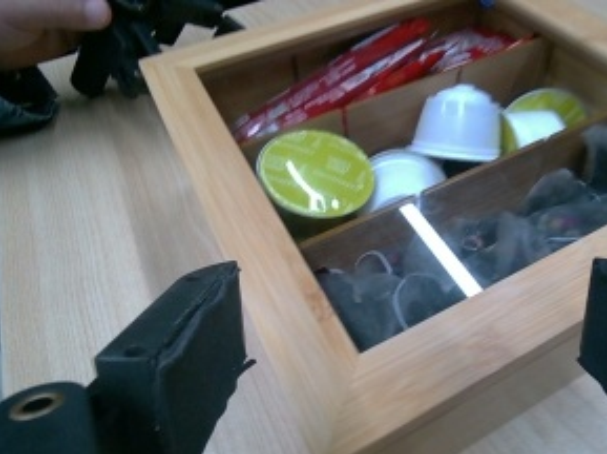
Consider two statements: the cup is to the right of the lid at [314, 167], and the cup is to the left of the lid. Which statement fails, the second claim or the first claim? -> the second claim
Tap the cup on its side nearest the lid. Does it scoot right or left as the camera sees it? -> right
